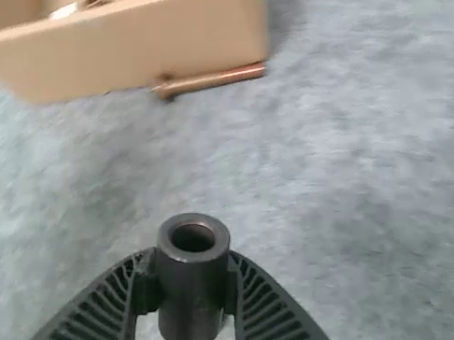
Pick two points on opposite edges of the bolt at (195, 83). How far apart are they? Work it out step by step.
Physical size ≈ 7.3 cm
Edge pixels: (151, 90), (262, 74)
Size in the image = √((262 - 151)² + (90 - 74)²) = 112 px
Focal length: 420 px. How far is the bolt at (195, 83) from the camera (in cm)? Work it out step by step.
Distance = focal length × physical size / size in the image = 420 × 7.3 / 112 = 27.4 cm
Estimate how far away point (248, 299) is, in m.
0.107
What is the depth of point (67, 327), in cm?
9.3
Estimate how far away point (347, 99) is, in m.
0.249
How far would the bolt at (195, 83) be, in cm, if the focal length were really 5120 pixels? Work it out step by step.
Distance = focal length × physical size / size in the image = 5120 × 7.3 / 112 = 333.7 cm
